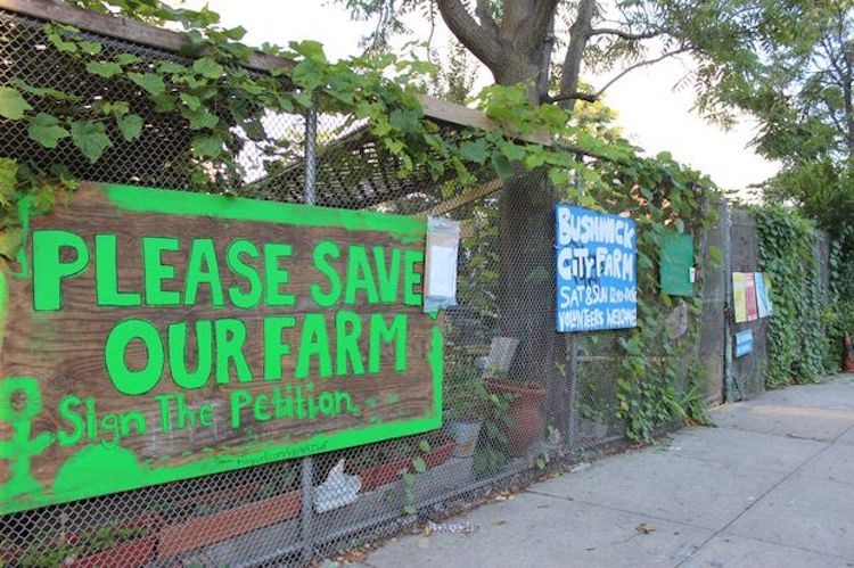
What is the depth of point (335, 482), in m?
3.951
